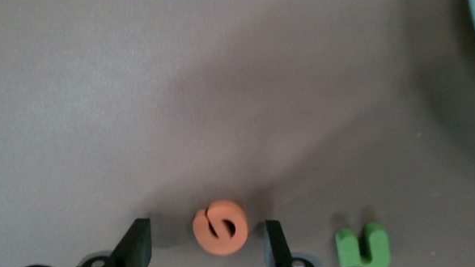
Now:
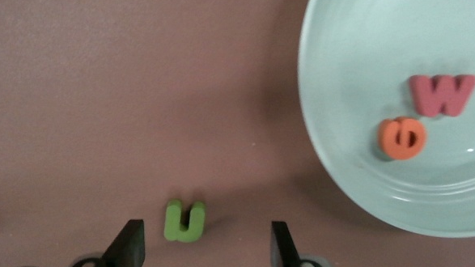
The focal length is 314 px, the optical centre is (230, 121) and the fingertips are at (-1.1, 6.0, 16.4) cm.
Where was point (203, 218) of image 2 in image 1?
[387, 242]
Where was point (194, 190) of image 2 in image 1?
[361, 210]
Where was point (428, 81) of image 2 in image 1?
out of view
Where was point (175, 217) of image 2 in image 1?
[353, 250]
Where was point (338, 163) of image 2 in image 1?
out of view
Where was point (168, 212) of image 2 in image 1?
[341, 246]
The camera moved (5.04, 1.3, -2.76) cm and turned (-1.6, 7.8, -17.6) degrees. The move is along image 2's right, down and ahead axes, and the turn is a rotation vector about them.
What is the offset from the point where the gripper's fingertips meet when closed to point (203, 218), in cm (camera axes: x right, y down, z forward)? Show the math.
Match in image 1: (387, 242)
Lens distortion: small
With the camera's turn undone = (387, 242) rotated by (1.6, -7.8, 17.6) degrees = (297, 260)
Disparity in x = 297 - 203 = 94 px
Pixels from centre = 297 - 230 = 67 px
Depth = (focal length * move right - pixels from centre * move ahead) / disparity = (314 * 5.04 - 67 * (-2.76)) / 94 = (1582.56 - (-184.92)) / 94 = 1767.48 / 94 = 18.8 cm
Right of the camera = (x - centre x) * depth / focal length = (203 - 230) * 18.8 / 314 = -1.6 cm
Down from the camera = (y - centre y) * depth / focal length = (218 - 121) * 18.8 / 314 = 5.8 cm
From the fingertips = (right, down, depth) - fingertips = (-1.6, 5.8, 18.8) - (-1.1, 6.0, 16.4) = (-0.5, -0.2, 2.4) cm
If I closed now, would that point be between the fingertips? no
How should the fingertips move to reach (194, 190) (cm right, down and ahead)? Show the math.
Match in image 1: (361, 210)
Lens distortion: small
With the camera's turn undone = (361, 210) rotated by (1.6, -7.8, 17.6) degrees = (283, 225)
Disparity in x = 283 - 194 = 89 px
Pixels from centre = 283 - 230 = 53 px
Depth = (focal length * move right - pixels from centre * move ahead) / disparity = (314 * 5.04 - 53 * (-2.76)) / 89 = (1582.56 - (-146.28)) / 89 = 1728.84 / 89 = 19.4 cm
Right of the camera = (x - centre x) * depth / focal length = (194 - 230) * 19.4 / 314 = -2.2 cm
Down from the camera = (y - centre y) * depth / focal length = (190 - 121) * 19.4 / 314 = 4.3 cm
From the fingertips = (right, down, depth) - fingertips = (-2.2, 4.3, 19.4) - (-1.1, 6.0, 16.4) = (-1.1, -1.7, 3.0) cm
If I closed now, would that point be between the fingertips? no
